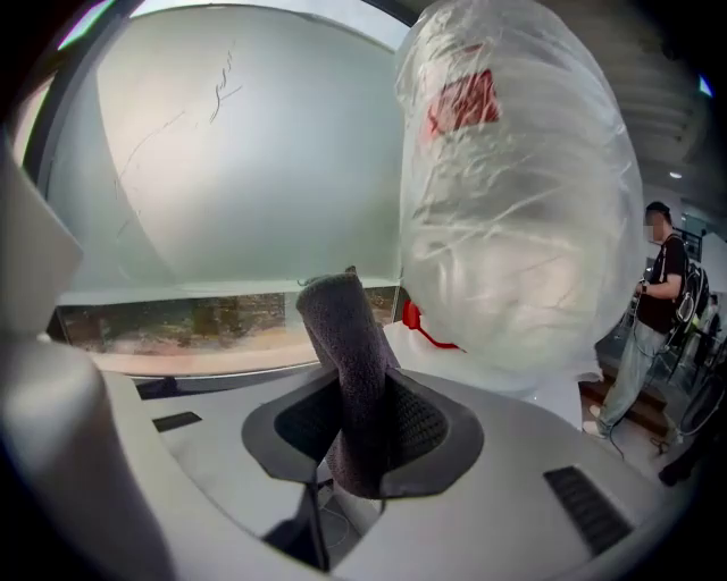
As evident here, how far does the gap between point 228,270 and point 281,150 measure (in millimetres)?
412

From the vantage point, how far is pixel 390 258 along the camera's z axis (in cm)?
75.6

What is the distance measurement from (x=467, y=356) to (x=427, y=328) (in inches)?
2.11

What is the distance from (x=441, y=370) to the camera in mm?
163

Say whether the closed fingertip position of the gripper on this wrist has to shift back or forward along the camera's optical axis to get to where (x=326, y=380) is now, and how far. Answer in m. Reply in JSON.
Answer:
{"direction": "back", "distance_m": 0.028}

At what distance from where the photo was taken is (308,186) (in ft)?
1.65

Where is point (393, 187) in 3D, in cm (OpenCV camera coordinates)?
(12.0, -42.2, 66.5)

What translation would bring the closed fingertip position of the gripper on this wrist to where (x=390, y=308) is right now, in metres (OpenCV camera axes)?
(0.135, 0.056, 0.766)

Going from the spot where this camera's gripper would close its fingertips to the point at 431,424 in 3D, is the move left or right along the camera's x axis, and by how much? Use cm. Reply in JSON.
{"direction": "right", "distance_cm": 3.4}

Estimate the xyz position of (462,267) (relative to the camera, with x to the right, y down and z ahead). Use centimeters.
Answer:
(7.3, -1.5, 11.9)

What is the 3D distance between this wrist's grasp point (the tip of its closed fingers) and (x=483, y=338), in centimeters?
11.1

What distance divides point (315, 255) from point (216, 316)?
46.0 centimetres

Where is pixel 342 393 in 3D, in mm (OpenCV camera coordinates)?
(-12, 57, 83)

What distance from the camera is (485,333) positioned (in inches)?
4.87

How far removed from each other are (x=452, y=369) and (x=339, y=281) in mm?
153

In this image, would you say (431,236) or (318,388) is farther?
(431,236)

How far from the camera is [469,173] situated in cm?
9.7

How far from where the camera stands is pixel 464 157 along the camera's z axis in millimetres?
97

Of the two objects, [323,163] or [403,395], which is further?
[323,163]

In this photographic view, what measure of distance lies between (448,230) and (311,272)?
21.24 inches

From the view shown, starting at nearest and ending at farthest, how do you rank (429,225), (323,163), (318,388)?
(318,388) → (429,225) → (323,163)

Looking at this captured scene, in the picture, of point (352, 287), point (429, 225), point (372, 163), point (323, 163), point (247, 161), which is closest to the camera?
point (352, 287)

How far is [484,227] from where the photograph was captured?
9.9 centimetres

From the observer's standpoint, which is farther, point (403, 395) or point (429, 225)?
point (429, 225)

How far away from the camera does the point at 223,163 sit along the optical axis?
13.76 inches

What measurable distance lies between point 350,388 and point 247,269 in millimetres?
554

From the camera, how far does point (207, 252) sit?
40.3 cm
